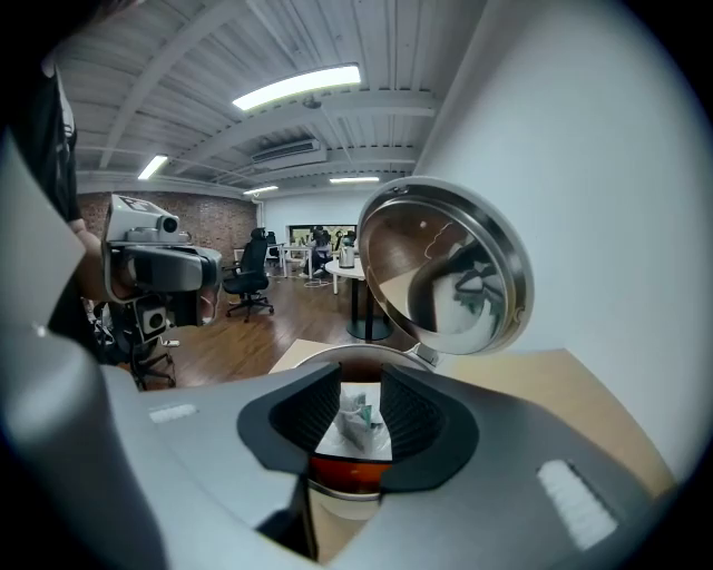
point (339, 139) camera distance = 254.4 centimetres
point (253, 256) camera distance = 203.2 centimetres
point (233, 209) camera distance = 448.1 centimetres
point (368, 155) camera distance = 302.2 centimetres
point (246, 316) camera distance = 207.7 centimetres
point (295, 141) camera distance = 260.4 centimetres
